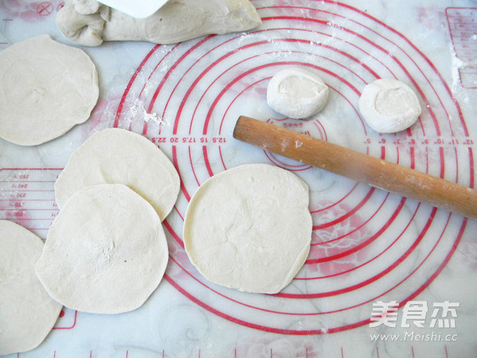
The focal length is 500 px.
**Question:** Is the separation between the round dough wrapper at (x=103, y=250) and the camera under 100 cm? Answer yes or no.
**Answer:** yes

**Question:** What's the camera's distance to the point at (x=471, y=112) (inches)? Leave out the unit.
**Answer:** 18.6

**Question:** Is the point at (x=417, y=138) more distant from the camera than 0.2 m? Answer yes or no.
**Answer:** yes

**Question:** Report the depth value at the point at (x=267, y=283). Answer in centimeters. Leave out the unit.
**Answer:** 41.3

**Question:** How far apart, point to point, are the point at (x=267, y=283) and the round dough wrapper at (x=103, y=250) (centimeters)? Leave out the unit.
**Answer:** 13.7

